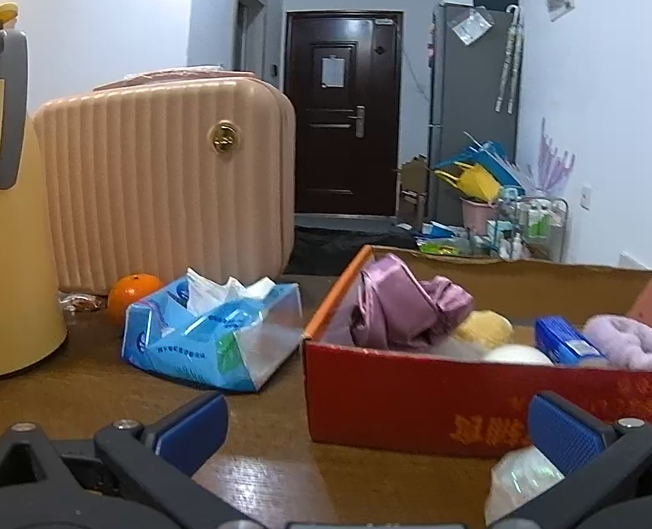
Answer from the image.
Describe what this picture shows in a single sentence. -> A gripper's two blue-padded fingers reach over a brown tabletop holding a blue tissue pack, an orange fruit and an open red box of small items, with a ribbed beige suitcase and a dark door behind.
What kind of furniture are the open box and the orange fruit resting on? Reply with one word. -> Table
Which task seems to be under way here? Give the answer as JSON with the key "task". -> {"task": "picking up or sorting small items on a table with a gripper"}
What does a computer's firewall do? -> It monitors network traffic and blocks connections that its rules don't allow.
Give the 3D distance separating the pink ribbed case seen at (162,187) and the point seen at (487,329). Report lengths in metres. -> 0.335 m
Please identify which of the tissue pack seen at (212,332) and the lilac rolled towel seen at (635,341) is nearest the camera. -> the lilac rolled towel
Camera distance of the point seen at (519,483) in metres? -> 0.170 m
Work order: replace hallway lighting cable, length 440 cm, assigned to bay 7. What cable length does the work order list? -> 440 cm
